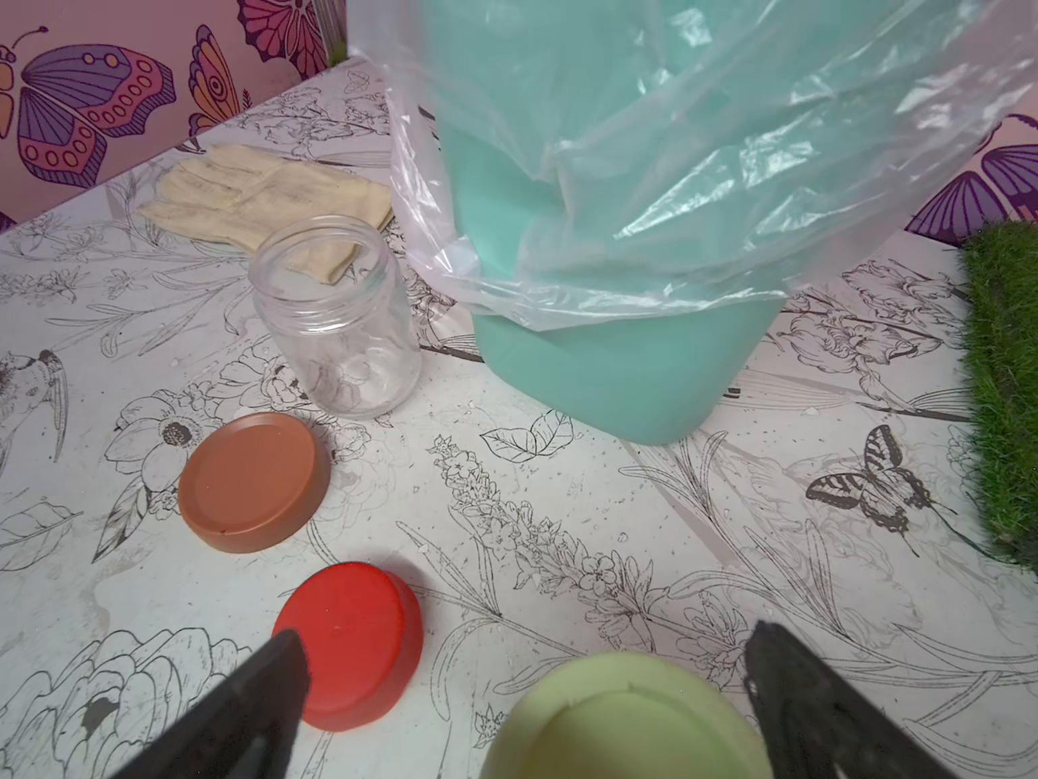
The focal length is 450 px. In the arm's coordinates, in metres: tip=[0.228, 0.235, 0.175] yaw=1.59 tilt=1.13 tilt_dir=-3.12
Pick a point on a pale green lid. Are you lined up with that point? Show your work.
Pale green lid: at (620, 734)
Going straight down, the gripper lands at: (531, 682)
Error right in the image ≈ 0.023 m
Error up in the image ≈ -0.010 m
Image right, in the arm's axes = (cos(yaw), sin(yaw)) = (cos(1.59), sin(1.59)) = (-0.019, 1.000)
Image up, in the arm's axes = (-sin(yaw), cos(yaw)) = (-1.000, -0.019)
Move = error right × image right + error up × image up = 0.023 × (-0.019, 1.000) + (-0.010) × (-1.000, -0.019) = (0.010, 0.023) m
New position = tip + move = (0.228, 0.235) + (0.010, 0.023) = (0.238, 0.258) m
Length of the move = √(0.010² + 0.023²) = 0.025 m
Lined up (within 0.02 m)? 0.025 ≥ 0.02, so no
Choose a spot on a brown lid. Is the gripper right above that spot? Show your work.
Brown lid: at (254, 483)
Going straight down, the gripper lands at: (531, 682)
Error right in the image ≈ -0.170 m
Error up in the image ≈ 0.110 m
Image right, in the arm's axes = (cos(yaw), sin(yaw)) = (cos(1.59), sin(1.59)) = (-0.019, 1.000)
Image up, in the arm's axes = (-sin(yaw), cos(yaw)) = (-1.000, -0.019)
Move = error right × image right + error up × image up = -0.170 × (-0.019, 1.000) + 0.110 × (-1.000, -0.019) = (-0.107, -0.172) m
New position = tip + move = (0.228, 0.235) + (-0.107, -0.172) = (0.121, 0.063) m
Length of the move = √((-0.107)² + (-0.172)²) = 0.203 m
Lined up (within 0.02 m)? 0.203 ≥ 0.02, so no
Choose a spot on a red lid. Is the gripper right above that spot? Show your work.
Red lid: at (352, 643)
Going straight down, the gripper lands at: (531, 682)
Error right in the image ≈ -0.086 m
Error up in the image ≈ 0.028 m
Image right, in the arm's axes = (cos(yaw), sin(yaw)) = (cos(1.59), sin(1.59)) = (-0.019, 1.000)
Image up, in the arm's axes = (-sin(yaw), cos(yaw)) = (-1.000, -0.019)
Move = error right × image right + error up × image up = -0.086 × (-0.019, 1.000) + 0.028 × (-1.000, -0.019) = (-0.026, -0.087) m
New position = tip + move = (0.228, 0.235) + (-0.026, -0.087) = (0.202, 0.148) m
Length of the move = √((-0.026)² + (-0.087)²) = 0.091 m
Lined up (within 0.02 m)? 0.091 ≥ 0.02, so no
